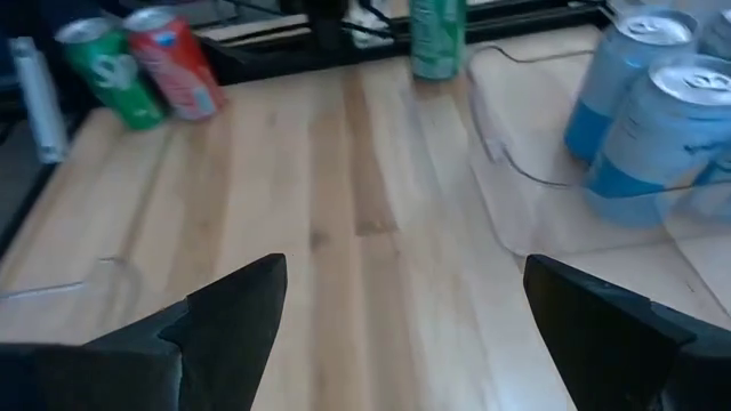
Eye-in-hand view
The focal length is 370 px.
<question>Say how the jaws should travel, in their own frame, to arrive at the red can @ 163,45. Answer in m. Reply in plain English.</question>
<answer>Go 0.236m to the left, 0.081m up and 0.340m forward.</answer>
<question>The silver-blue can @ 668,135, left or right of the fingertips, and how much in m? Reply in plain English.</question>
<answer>Maybe 0.183m to the right.</answer>
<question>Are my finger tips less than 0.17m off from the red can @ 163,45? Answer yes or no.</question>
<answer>No</answer>
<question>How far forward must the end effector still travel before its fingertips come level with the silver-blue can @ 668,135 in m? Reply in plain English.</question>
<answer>Still 0.143m.</answer>
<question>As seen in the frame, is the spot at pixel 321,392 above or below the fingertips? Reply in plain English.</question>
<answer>In the frame, the spot at pixel 321,392 is below the fingertips.</answer>
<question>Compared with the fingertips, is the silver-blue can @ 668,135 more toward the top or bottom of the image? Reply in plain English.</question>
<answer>The silver-blue can @ 668,135 is nearer the top of the image than the fingertips.</answer>
